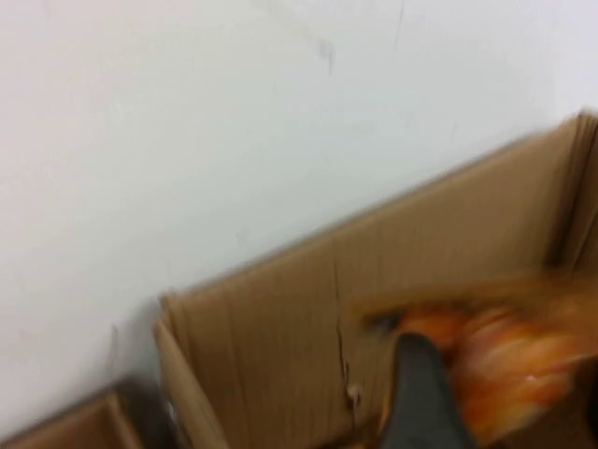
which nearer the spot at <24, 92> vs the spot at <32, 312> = the spot at <24, 92>
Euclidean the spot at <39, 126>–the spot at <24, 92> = 13 mm
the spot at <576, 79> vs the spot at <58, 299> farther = the spot at <576, 79>
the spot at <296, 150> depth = 252 mm
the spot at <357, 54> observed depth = 239 mm
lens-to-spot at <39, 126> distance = 188 mm
